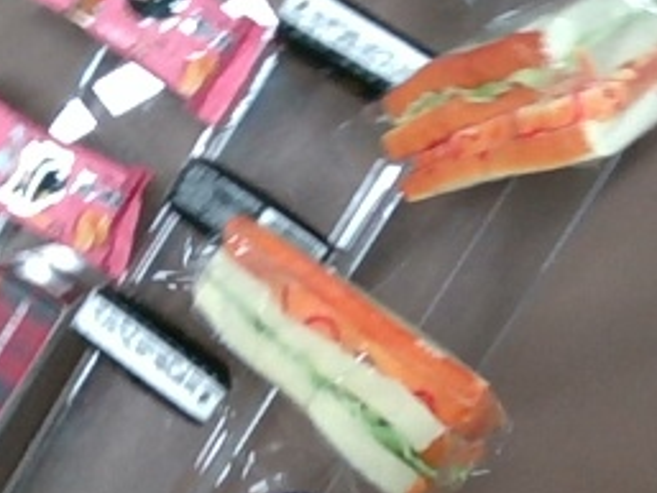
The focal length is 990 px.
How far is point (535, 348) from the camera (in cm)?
59.3
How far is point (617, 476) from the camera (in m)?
0.609
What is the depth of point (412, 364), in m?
0.352
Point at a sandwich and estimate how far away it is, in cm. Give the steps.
Position in the image: (392, 399)
Opposite edges: (305, 412), (380, 308)
Apparent size = sqrt((380 - 305)^2 + (412 - 308)^2) = 128 px
Actual size: about 4.7 cm
Distance from the camera = focal length * actual size / apparent size = 990 * 4.7 / 128 = 36.4 cm
